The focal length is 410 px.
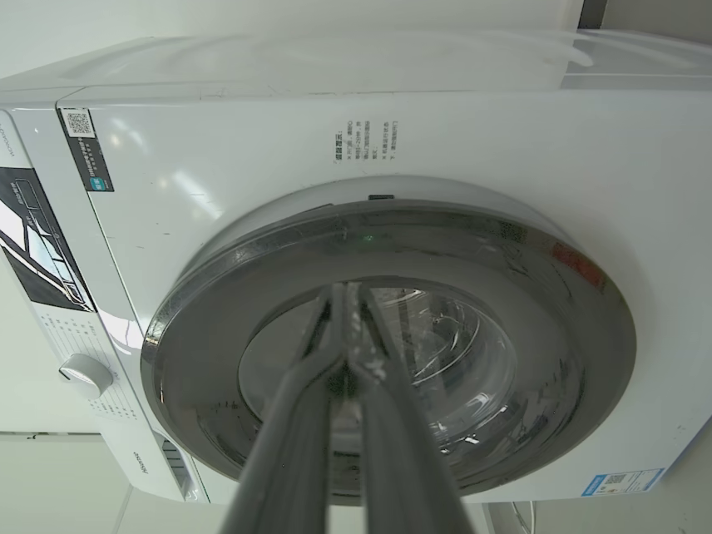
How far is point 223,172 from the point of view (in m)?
0.322

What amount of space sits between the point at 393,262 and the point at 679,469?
669 mm

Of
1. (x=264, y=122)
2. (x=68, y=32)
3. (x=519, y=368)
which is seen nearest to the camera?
(x=264, y=122)

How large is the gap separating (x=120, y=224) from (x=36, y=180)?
0.247ft

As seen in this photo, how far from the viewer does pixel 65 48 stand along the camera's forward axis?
0.783 m

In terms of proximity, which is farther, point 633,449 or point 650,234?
point 633,449

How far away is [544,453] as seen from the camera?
1.665 ft

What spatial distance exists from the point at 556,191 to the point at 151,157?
32.8cm

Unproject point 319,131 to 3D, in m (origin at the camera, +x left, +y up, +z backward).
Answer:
(0.028, 0.102, -0.308)

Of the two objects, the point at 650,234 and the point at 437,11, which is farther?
the point at 437,11

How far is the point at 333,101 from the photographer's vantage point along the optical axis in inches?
11.72

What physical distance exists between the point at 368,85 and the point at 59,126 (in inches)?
9.37

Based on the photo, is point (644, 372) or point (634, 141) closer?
point (634, 141)

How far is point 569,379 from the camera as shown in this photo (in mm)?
424

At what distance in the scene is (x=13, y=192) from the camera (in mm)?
339

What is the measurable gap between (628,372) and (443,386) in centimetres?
21.6

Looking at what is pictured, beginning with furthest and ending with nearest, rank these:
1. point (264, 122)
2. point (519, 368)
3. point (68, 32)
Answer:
point (68, 32) → point (519, 368) → point (264, 122)

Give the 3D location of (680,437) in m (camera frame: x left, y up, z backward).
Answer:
(-0.463, -0.243, -0.584)

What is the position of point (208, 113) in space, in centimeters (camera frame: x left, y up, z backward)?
(10.9, 11.3, -29.7)

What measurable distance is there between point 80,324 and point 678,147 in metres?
0.584

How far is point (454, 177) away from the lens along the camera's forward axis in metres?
0.332

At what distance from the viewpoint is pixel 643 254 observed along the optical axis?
1.288 feet

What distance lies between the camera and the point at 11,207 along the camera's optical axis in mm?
348
